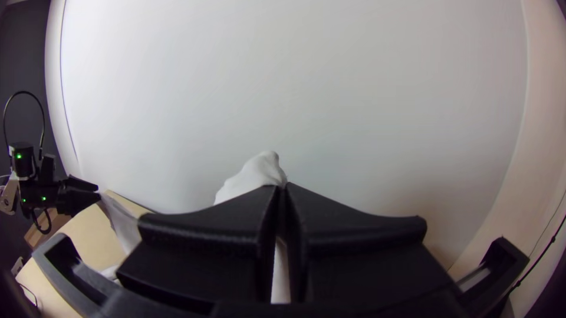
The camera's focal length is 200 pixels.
Measure how much further back point column 138, row 174 is relative to point column 288, row 114.
(a) 27.9cm
(b) 15.4cm
Answer: b
Is point column 352, row 25 located more distant from the camera compared to point column 264, row 121?
(a) No
(b) Yes
Answer: a
Find the distance between point column 247, row 148 and the camera.
(a) 157.8cm
(b) 81.5cm
(c) 21.8cm
(d) 42.1cm
Answer: d
How far from point column 352, row 25 is point column 349, row 133?
(a) 20.1cm
(b) 39.8cm
(c) 78.6cm
Answer: a
What is the distance between the camera and point column 349, row 133?
(a) 151.9cm
(b) 18.3cm
(c) 75.0cm
(d) 37.0cm
Answer: d
Could you estimate how far point column 368, row 124 is from the camera?
(a) 35.7cm
(b) 10.7cm
(c) 19.5cm
Answer: a
